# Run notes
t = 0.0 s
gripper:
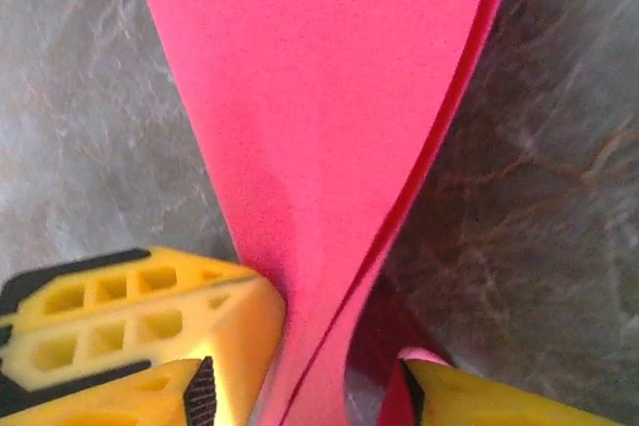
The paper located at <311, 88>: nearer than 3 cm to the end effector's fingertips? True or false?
False.
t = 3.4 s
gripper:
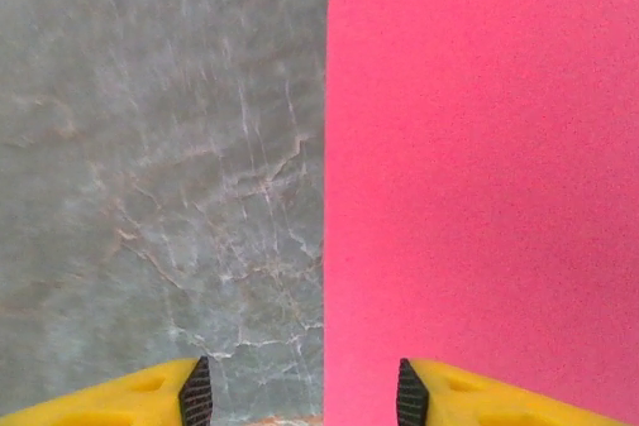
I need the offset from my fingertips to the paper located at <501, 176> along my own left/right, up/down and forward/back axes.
5.5 cm to the right, 1.7 cm up and 5.8 cm forward to reach the paper located at <501, 176>.
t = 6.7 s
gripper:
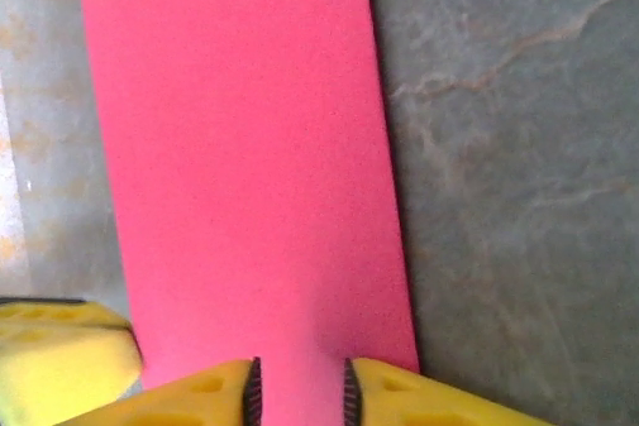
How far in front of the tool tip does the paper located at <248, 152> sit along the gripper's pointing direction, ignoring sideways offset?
It's 3.3 cm.
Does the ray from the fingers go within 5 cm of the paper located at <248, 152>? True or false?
True.
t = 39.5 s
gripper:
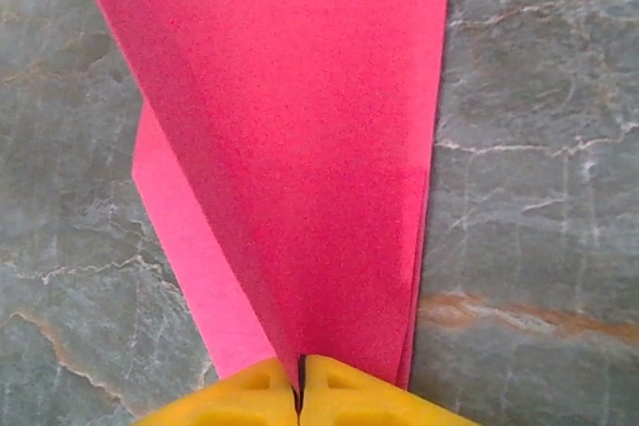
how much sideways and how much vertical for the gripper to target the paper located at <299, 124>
Go 0.1 cm to the left and 3.9 cm up.
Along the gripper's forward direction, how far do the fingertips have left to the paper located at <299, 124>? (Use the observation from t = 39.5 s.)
3.8 cm or so.
